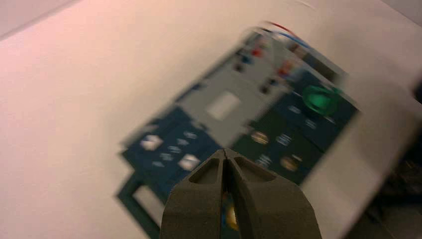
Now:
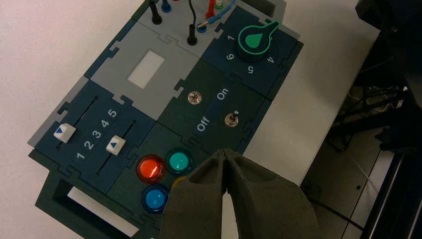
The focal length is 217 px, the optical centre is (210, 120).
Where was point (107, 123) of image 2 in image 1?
[187, 143]
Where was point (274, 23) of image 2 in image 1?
[338, 90]
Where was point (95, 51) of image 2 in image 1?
[175, 80]
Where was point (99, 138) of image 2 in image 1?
[178, 153]
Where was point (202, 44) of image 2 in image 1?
[273, 94]
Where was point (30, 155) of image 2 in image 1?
[123, 154]
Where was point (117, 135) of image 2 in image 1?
[191, 154]
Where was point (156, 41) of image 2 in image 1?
[235, 84]
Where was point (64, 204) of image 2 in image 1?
[136, 202]
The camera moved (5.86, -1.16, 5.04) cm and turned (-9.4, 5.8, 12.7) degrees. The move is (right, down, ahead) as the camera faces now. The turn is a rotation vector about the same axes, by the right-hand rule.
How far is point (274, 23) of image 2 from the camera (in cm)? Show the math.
Same point in image 1: (338, 90)
Lens distortion: small
With the camera's turn undone = (338, 90) rotated by (9.4, -5.8, -12.7) degrees = (302, 30)
Shift in x = 302 - 274 = 28 px
Pixels from centre = 302 - 210 = 92 px
Depth = (focal length × move right - pixels from centre × move ahead) / shift = (217 × 5.86 - 92 × 5.04) / 28 = (1271.62 - 463.68) / 28 = 807.94 / 28 = 28.9 cm
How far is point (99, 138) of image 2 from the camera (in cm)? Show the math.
Same point in image 1: (178, 153)
Lens distortion: small
With the camera's turn undone = (178, 153) rotated by (9.4, -5.8, -12.7) degrees = (160, 126)
Shift in x = 160 - 99 = 61 px
Pixels from centre = 160 - 210 = -50 px
Depth = (focal length × move right - pixels from centre × move ahead) / shift = (217 × 5.86 - (-50) × 5.04) / 61 = (1271.62 - (-252)) / 61 = 1523.62 / 61 = 25.0 cm
